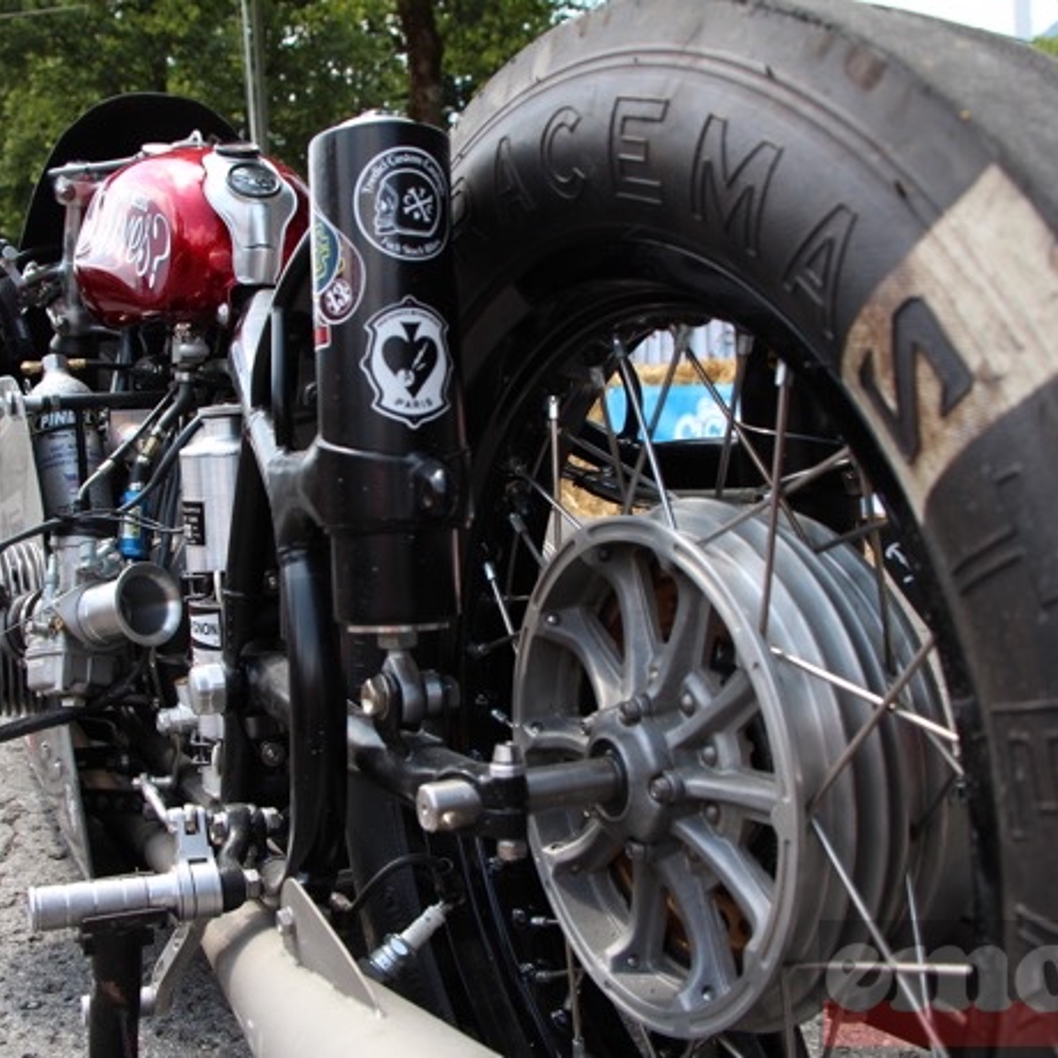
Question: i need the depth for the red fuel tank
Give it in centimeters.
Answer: 190 centimetres

